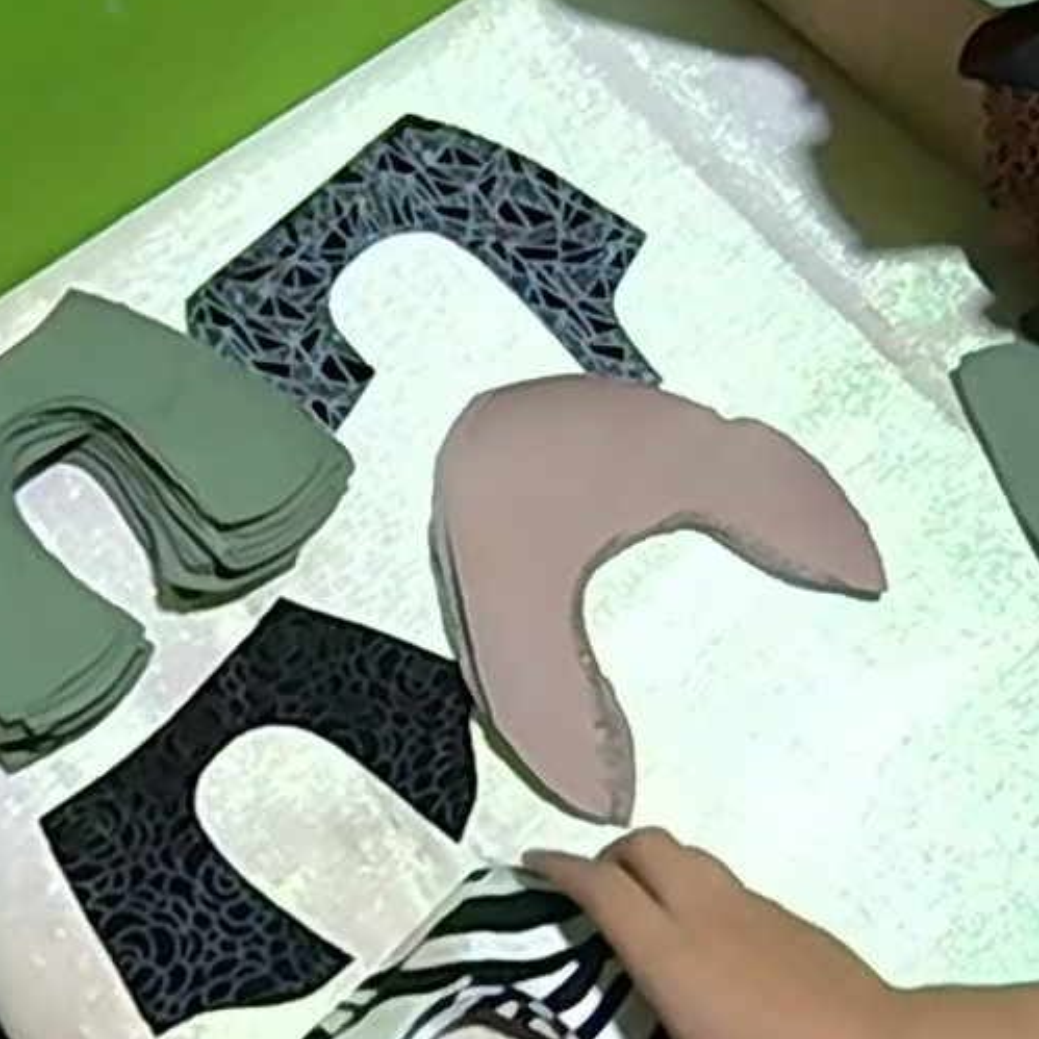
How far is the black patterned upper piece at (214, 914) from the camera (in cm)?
55.7
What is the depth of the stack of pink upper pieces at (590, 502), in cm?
58.9
